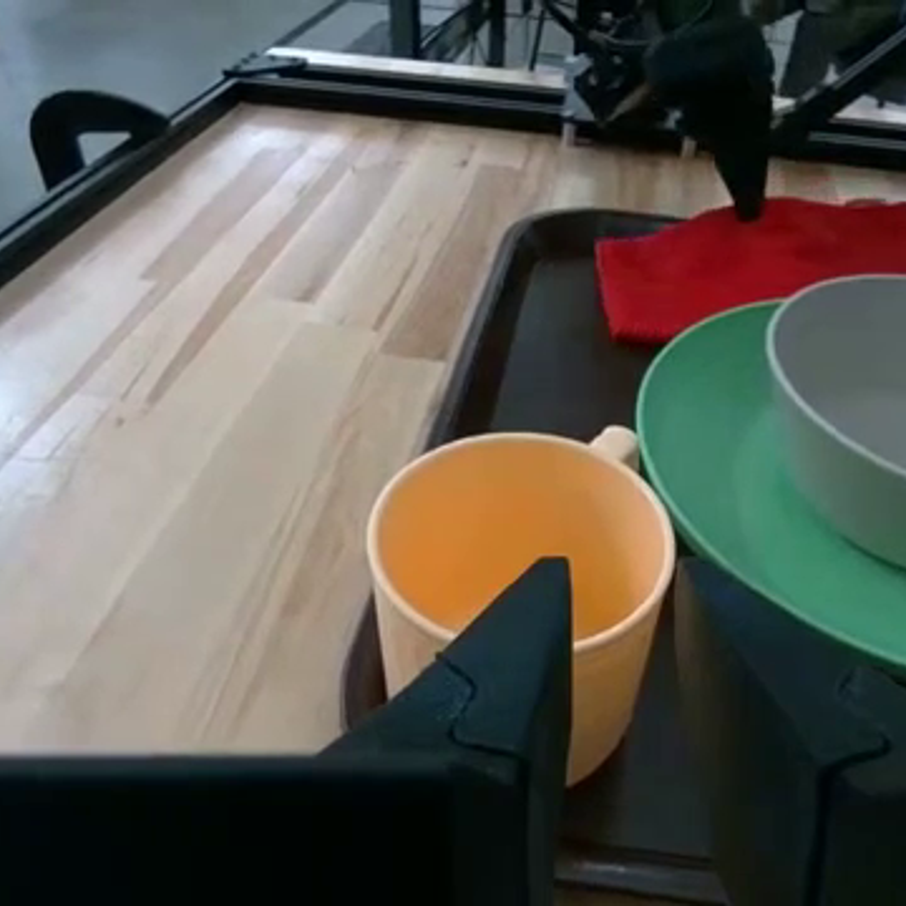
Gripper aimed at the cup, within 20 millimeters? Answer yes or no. no
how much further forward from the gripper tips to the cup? Looks like 151 millimeters.
